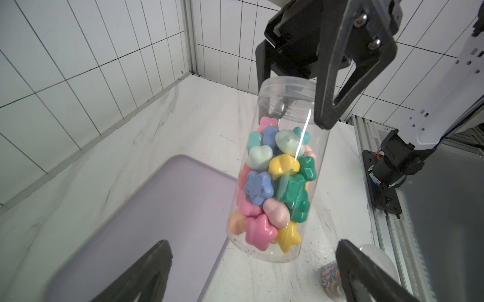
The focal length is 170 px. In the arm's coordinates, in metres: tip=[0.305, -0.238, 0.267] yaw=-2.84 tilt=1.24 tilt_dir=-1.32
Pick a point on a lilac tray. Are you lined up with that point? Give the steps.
Lilac tray: pixel (177, 209)
Going straight down, the gripper lands at: (232, 299)
Gap right in the image ≈ -0.120 m
Gap up in the image ≈ 0.133 m
Image right, in the arm's axes = (cos(yaw), sin(yaw)) = (cos(-2.84), sin(-2.84)) = (-0.955, -0.297)
Image up, in the arm's axes = (-sin(yaw), cos(yaw)) = (0.297, -0.955)
Move = gap right * image right + gap up * image up = -0.120 * (-0.955, -0.297) + 0.133 * (0.297, -0.955) = (0.154, -0.091) m
Goal = tip + move = (0.305, -0.238) + (0.154, -0.091) = (0.459, -0.329) m
Distance to move = sqrt(0.154^2 + (-0.091)^2) = 0.179 m
Lined up (within 0.02 m)? 0.179 >= 0.02, so no
